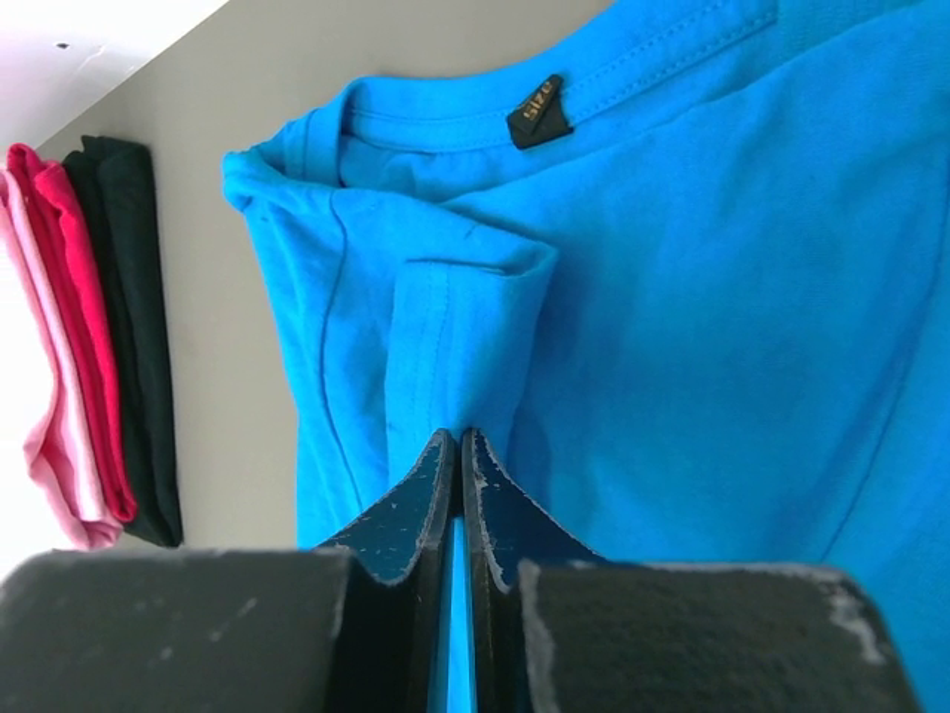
- Is the measured width of the collar label below 3 centimeters? (yes/no)
- Yes
- In camera-relative terms, what left/right, up/down and forward/back movement carries the collar label at column 538, row 110 to the position of the blue cloth at column 447, row 343?
- 2.5 centimeters left; 6.3 centimeters down; 0.8 centimeters forward
